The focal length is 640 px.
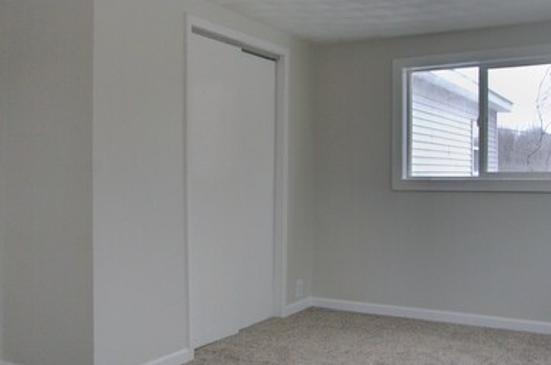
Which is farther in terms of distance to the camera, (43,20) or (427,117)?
(427,117)

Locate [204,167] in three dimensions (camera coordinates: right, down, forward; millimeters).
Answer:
(-477, -102, 4276)

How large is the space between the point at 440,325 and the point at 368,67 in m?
2.13

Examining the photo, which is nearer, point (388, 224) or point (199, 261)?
point (199, 261)

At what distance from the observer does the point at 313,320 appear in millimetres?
5000

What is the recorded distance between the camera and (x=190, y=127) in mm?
3939

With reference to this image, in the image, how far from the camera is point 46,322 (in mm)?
3445

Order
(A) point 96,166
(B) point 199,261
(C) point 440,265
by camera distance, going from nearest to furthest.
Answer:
1. (A) point 96,166
2. (B) point 199,261
3. (C) point 440,265

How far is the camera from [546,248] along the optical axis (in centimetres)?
460

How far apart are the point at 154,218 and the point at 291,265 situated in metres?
1.81

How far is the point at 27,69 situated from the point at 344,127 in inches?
107

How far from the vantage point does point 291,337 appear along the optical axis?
4.46 metres

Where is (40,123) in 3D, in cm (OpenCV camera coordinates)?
(-130, -33, 347)

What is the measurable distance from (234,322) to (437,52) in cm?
260

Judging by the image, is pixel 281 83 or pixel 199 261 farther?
pixel 281 83

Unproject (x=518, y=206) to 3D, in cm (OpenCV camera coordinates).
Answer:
(177, 17, 469)

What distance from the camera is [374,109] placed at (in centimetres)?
525

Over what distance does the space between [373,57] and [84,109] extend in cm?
274

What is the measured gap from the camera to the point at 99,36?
3301 millimetres

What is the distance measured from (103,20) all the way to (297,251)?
8.73 feet

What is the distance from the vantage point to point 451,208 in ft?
16.2

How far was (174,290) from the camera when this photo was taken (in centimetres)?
381

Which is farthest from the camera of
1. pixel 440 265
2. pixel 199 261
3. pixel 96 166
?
pixel 440 265
